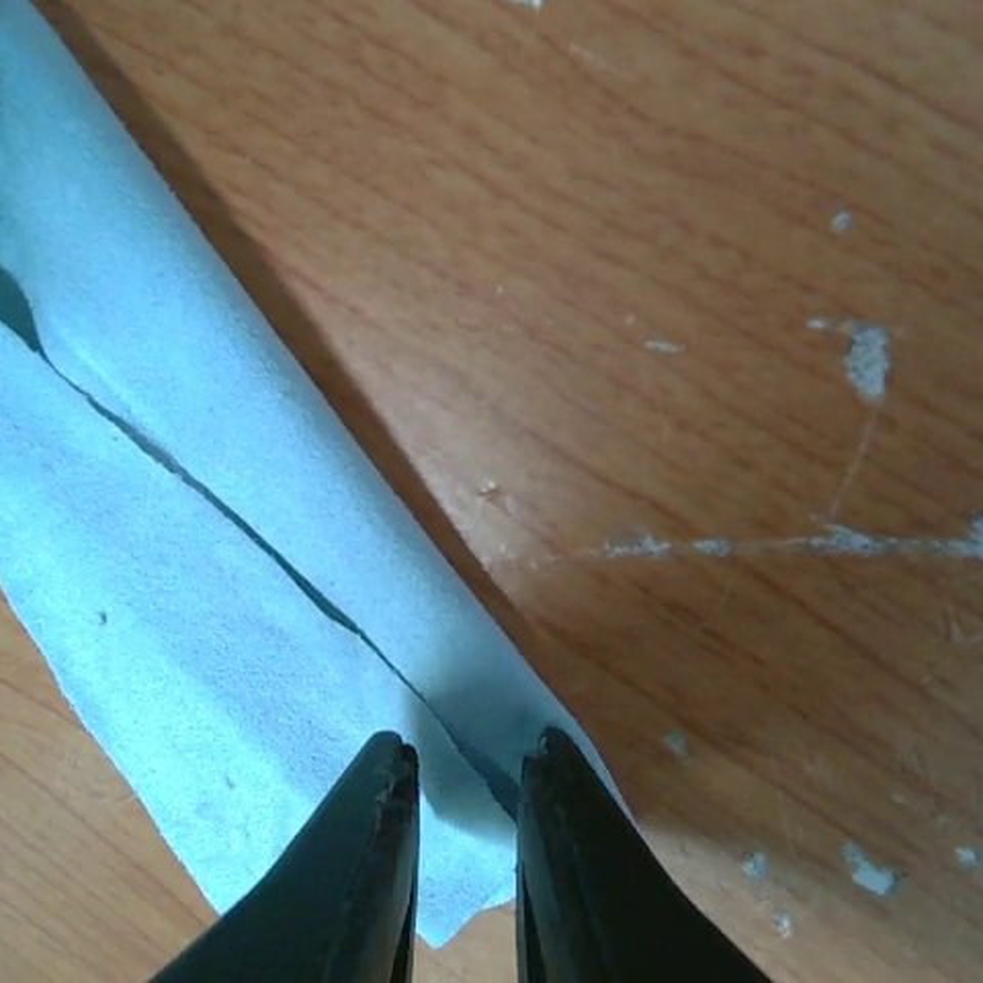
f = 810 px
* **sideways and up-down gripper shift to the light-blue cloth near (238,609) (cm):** left by 3; up by 1
